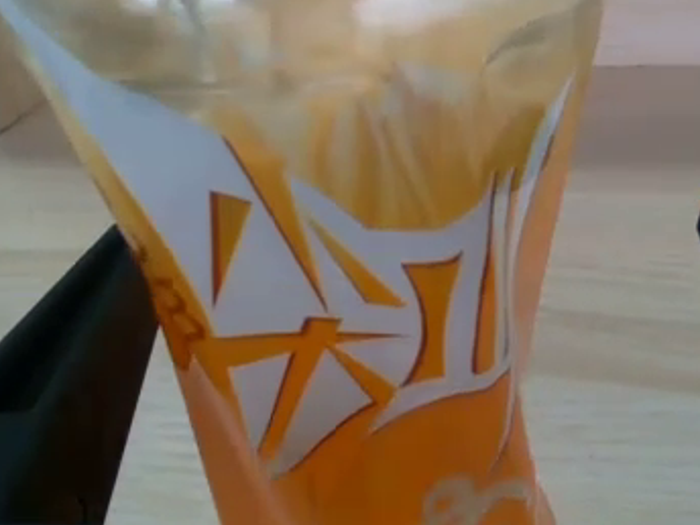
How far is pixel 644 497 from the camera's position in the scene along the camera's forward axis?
186 millimetres

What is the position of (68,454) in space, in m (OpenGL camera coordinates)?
(-0.033, -0.023, -0.081)

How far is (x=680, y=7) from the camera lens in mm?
387

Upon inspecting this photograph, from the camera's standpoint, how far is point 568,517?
185 millimetres

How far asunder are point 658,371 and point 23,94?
438mm

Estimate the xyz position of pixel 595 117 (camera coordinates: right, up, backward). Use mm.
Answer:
(139, 82, -366)

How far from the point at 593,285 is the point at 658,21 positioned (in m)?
0.232

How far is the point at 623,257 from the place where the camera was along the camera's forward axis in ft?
0.881

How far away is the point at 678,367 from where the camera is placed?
22.1cm

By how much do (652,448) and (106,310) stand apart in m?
0.170

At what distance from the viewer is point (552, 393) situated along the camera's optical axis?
0.220m

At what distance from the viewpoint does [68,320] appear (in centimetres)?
9.3

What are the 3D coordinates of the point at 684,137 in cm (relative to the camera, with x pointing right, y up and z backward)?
(17.8, 6.6, -33.9)

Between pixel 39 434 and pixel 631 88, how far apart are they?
393mm

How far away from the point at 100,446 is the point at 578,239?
235mm

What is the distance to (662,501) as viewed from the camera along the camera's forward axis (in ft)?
0.607

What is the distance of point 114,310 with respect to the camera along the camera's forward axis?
0.317 feet

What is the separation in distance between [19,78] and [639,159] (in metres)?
0.403
